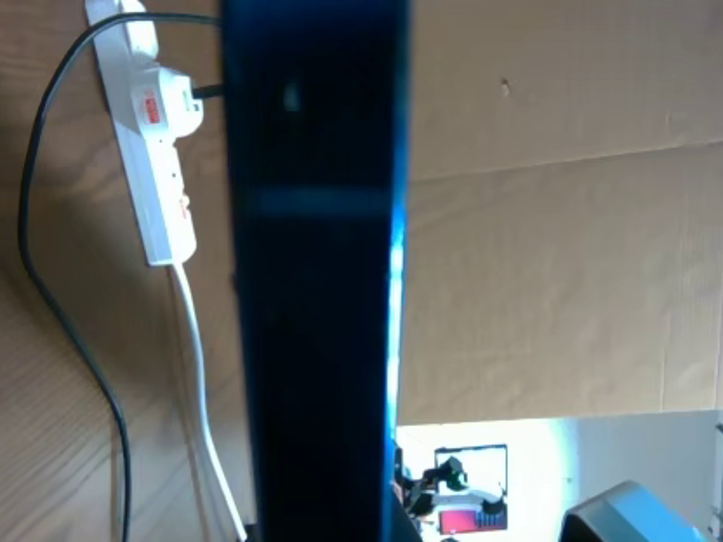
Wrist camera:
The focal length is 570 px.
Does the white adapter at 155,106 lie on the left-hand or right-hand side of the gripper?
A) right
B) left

B)

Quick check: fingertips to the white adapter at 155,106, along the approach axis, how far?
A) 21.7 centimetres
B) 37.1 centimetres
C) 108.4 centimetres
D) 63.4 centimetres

B)

